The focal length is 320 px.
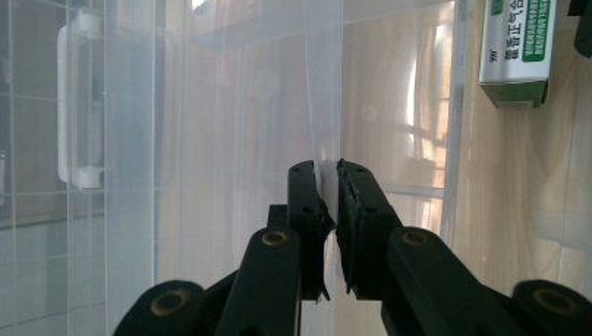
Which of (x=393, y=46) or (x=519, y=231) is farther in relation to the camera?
(x=393, y=46)

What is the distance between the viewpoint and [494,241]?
0.234 meters

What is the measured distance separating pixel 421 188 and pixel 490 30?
140mm

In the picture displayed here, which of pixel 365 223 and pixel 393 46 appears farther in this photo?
pixel 393 46

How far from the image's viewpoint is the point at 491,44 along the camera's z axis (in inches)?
5.93

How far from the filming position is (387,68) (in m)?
0.277

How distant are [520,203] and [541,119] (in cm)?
5.9

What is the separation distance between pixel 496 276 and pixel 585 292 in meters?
0.048

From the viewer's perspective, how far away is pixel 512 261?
228mm

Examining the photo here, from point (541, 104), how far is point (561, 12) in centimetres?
6.0

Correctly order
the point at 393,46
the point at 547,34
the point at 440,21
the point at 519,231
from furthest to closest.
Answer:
the point at 393,46, the point at 440,21, the point at 519,231, the point at 547,34

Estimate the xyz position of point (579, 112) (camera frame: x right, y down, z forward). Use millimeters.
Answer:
(183, -36, 205)

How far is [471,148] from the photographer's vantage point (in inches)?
9.51

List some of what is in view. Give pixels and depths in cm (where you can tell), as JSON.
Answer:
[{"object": "thin clear wall", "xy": [324, 104]}, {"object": "carton", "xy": [516, 44], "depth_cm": 14.5}]

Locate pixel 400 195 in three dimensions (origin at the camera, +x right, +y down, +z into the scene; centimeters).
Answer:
(9.0, 2.4, 27.4)

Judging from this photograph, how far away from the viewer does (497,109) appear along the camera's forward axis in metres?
0.231

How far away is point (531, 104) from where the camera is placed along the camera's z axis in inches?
8.10

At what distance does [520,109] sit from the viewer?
22.2 cm
